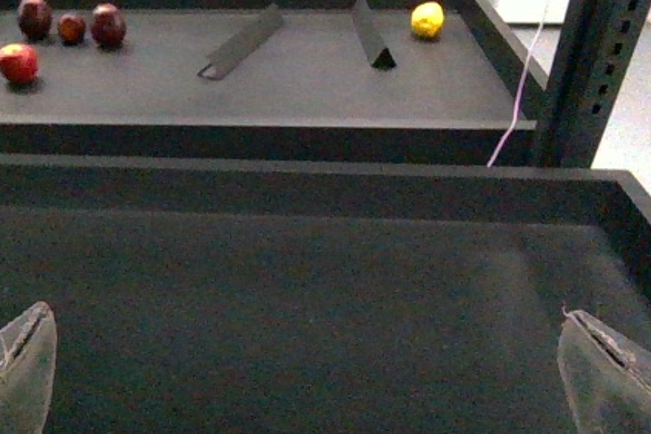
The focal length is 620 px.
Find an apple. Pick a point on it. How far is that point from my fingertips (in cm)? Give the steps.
Where the fingertips would meet: pixel (304, 331), depth ≈ 10.0 cm
Apple: pixel (17, 57), depth ≈ 112.5 cm
Forward = object depth - fingertip depth = 112.5 - 10.0 = 102.5 cm
Right of the fingertips ≈ -44.6 cm
Down from the fingertips ≈ -27.1 cm
Distance = sqrt(forward^2 + right^2 + down^2) = sqrt(102.5^2 + (-44.6)^2 + (-27.1)^2) = 115.0 cm
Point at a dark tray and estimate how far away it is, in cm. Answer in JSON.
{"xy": [298, 343], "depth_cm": 62.8}
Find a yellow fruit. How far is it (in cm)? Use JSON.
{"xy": [429, 14], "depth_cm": 129.2}
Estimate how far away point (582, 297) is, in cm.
68.0
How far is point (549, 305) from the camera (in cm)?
67.1
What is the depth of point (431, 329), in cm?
64.4
